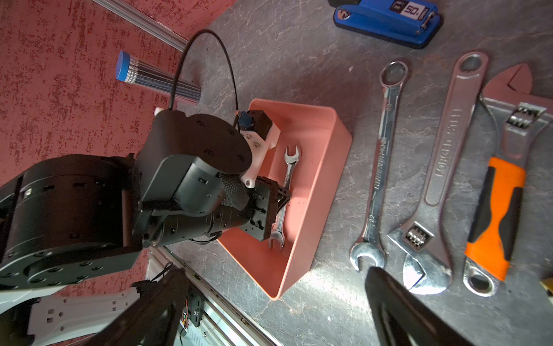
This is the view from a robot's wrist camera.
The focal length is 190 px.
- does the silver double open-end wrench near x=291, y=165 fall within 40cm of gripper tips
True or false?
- True
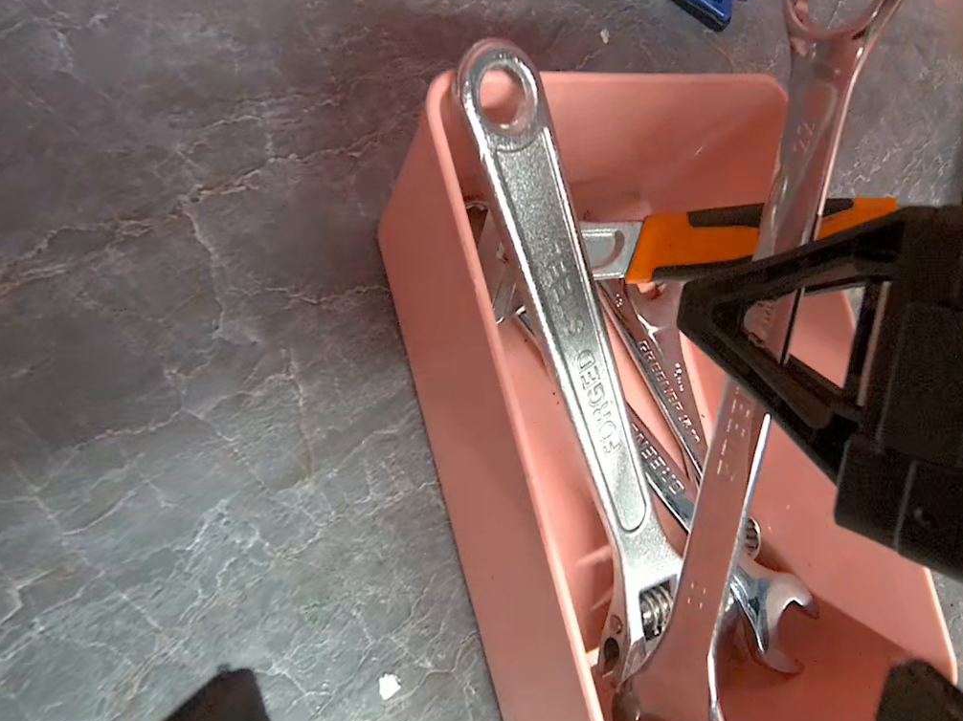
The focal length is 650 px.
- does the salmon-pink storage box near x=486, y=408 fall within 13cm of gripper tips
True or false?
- True
